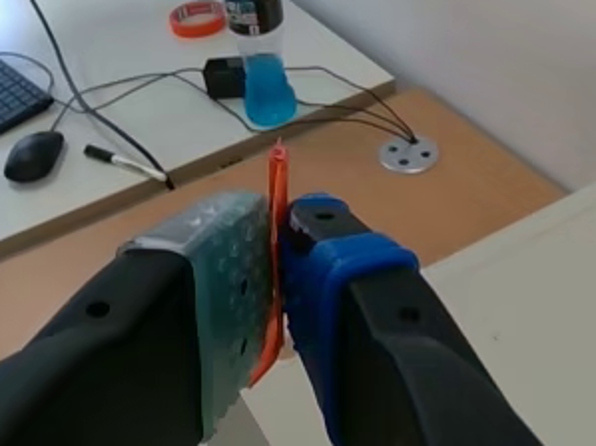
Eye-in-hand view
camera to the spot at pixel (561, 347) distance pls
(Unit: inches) I'd say 18.3in.
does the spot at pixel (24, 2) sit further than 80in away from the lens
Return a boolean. false
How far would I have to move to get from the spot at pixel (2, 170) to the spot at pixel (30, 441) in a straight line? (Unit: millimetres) Best guess: 1027mm.
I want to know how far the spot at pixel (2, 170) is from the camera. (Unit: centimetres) Close to 103.1cm.
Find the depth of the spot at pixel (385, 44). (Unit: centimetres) I'd estimate 111.3cm.
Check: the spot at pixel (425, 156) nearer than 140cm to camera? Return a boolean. true
